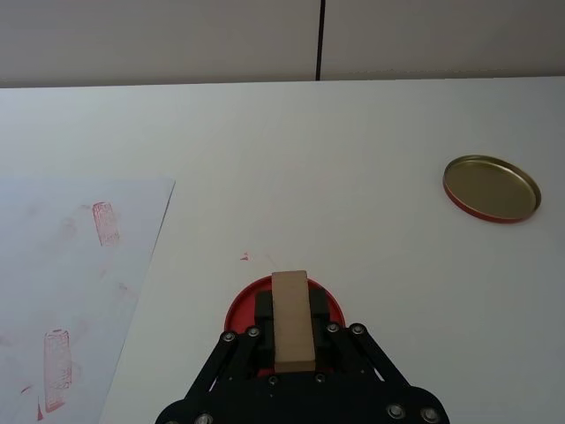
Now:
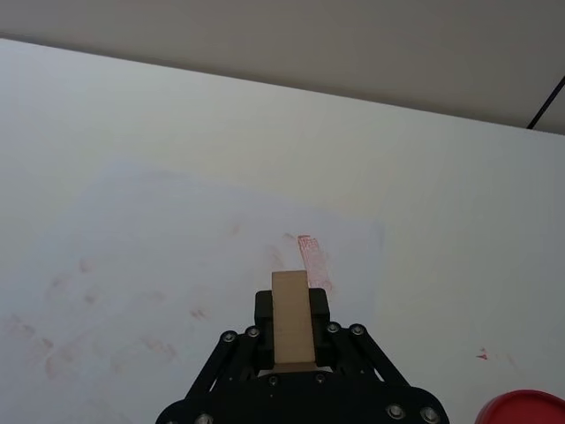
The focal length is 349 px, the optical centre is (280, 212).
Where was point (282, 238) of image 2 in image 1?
[77, 209]
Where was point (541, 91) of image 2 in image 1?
[307, 45]
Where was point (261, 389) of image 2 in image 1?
on the gripper
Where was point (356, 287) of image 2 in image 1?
[141, 233]
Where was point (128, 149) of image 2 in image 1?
out of view
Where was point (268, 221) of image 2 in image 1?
[67, 198]
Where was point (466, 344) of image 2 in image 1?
[232, 253]
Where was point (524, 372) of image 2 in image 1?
[278, 261]
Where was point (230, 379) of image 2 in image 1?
on the gripper
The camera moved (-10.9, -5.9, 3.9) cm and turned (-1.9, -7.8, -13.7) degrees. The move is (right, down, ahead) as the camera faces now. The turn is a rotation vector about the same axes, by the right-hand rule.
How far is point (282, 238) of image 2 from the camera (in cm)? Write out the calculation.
Same point in image 1: (77, 209)
Lens distortion: small
Without the rotation = (77, 209) rotated by (1.9, 7.8, 13.7) degrees = (143, 158)
Shift in x = 143 − 282 = -139 px
Pixels from centre = 143 − 280 = -137 px
Depth = (focal length × move right − pixels from centre × move ahead) / shift = (349 × (-10.9) − (-137) × 3.9) / (-139) = (-3804.1 − (-534.3)) / (-139) = -3269.8 / (-139) = 23.5 cm
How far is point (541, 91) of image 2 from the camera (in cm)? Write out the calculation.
Same point in image 1: (307, 45)
Lens distortion: small
Without the rotation = (307, 45) rotated by (1.9, 7.8, 13.7) degrees = (398, 43)
Shift in x = 398 − 541 = -143 px
Pixels from centre = 398 − 280 = 118 px
Depth = (focal length × move right − pixels from centre × move ahead) / shift = (349 × (-10.9) − 118 × 3.9) / (-143) = (-3804.1 − 460.2) / (-143) = -4264.3 / (-143) = 29.8 cm
